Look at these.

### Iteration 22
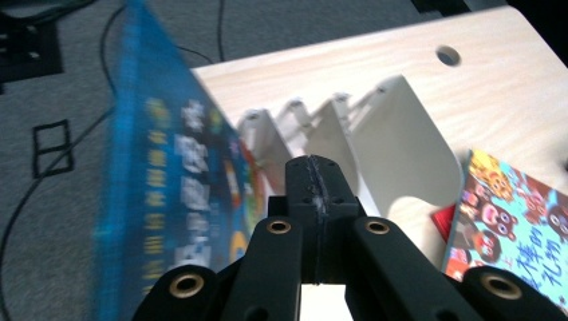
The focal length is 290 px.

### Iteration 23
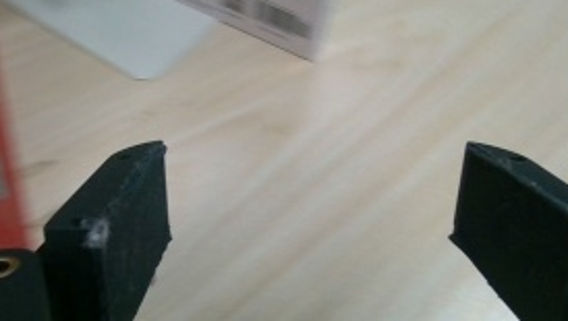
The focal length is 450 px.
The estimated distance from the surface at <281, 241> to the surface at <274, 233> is 0.4 cm.
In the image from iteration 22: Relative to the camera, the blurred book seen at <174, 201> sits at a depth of 12.0 cm.
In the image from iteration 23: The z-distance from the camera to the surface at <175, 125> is 20.9 cm.
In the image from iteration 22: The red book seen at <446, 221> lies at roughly 41.6 cm from the camera.
